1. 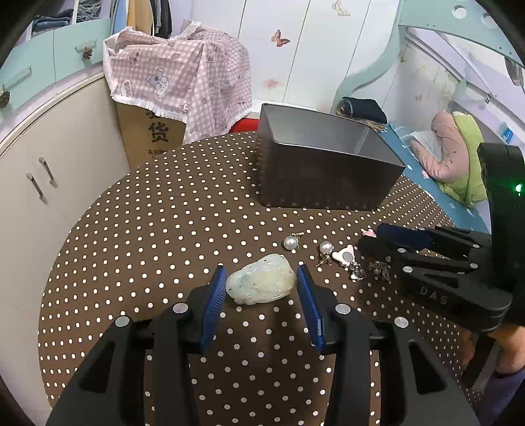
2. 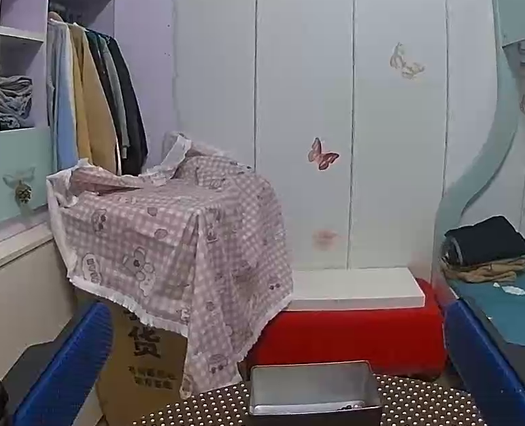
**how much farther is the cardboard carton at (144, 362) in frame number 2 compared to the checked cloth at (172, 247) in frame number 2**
6.3 inches

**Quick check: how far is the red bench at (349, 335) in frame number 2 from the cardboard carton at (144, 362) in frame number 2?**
28.9 inches

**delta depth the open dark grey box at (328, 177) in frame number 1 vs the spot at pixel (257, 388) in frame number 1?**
2.9 inches

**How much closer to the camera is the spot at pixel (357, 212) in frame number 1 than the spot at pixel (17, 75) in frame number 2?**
37.1 inches

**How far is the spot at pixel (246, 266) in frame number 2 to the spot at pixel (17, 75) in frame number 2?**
38.4 inches

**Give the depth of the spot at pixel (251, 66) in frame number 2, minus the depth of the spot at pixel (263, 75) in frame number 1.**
19.4 inches

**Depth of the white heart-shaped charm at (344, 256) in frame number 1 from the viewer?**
6.3 inches

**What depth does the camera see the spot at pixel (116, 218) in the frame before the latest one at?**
6.1 inches

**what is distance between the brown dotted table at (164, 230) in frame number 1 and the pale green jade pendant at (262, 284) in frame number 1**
3.9 inches

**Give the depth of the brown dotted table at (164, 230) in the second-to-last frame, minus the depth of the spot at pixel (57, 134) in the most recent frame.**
-41.3 inches

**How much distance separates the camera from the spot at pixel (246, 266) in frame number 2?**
50.3 inches

